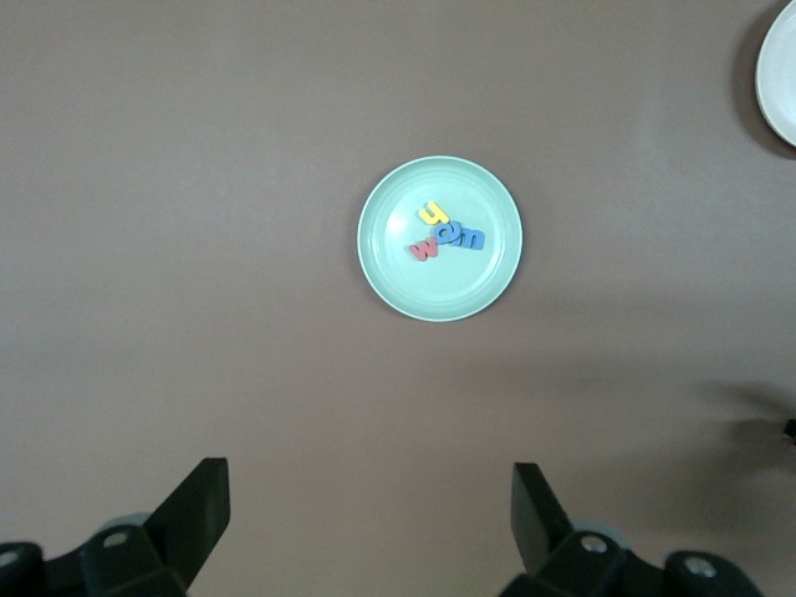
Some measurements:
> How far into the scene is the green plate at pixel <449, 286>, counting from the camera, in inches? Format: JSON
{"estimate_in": 24.0}
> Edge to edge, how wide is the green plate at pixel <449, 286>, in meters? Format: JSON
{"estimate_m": 0.200}
